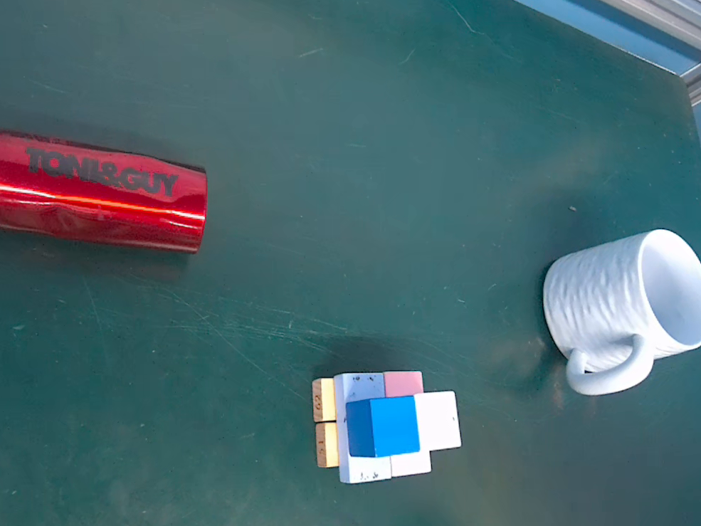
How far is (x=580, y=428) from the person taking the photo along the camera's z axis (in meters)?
0.409

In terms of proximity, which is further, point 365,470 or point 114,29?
point 114,29

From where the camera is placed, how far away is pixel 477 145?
1.454 feet

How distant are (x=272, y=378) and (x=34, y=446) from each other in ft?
0.421

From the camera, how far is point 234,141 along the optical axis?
1.070ft

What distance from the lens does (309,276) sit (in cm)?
32.5

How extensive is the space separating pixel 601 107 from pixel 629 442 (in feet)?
1.105

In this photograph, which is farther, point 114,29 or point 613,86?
point 613,86

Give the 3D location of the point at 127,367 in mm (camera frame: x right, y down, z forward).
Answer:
(-124, 55, 255)

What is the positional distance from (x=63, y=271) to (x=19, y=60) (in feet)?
0.392

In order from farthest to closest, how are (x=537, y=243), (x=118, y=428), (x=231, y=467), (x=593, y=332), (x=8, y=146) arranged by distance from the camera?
(x=537, y=243) → (x=593, y=332) → (x=231, y=467) → (x=118, y=428) → (x=8, y=146)

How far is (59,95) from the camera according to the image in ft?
0.918

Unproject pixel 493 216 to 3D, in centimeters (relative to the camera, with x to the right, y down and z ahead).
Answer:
(12.4, -3.5, 42.9)

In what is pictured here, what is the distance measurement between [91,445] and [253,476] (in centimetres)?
8.9

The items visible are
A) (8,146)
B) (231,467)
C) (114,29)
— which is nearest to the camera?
(8,146)

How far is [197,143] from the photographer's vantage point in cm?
31.3

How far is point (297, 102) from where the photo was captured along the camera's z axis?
360 mm

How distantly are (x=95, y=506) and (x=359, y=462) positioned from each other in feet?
0.463

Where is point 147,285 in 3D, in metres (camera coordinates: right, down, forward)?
(-0.119, 0.013, 0.273)

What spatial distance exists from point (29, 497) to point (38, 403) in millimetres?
42

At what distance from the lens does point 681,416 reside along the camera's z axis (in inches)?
18.93

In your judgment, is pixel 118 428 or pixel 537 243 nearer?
pixel 118 428

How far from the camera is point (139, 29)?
0.316 metres
